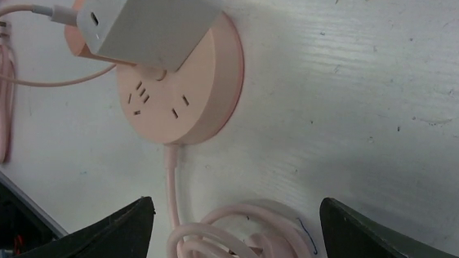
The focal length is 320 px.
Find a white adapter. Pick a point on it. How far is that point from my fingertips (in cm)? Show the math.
Where the fingertips would meet: at (236, 206), depth ≈ 14.9 cm
White adapter: at (146, 15), depth ≈ 15.3 cm
Ahead = object depth - fingertip depth = 15.3 - 14.9 = 0.4 cm
Right of the fingertips ≈ -4.3 cm
Down from the fingertips ≈ -9.1 cm
Distance = √(ahead² + right² + down²) = √(0.4² + (-4.3)² + (-9.1)²) = 10.1 cm
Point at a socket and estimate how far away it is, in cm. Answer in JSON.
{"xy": [180, 107], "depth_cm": 20.4}
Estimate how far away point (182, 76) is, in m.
0.201
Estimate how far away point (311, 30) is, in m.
0.179
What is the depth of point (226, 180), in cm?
22.4
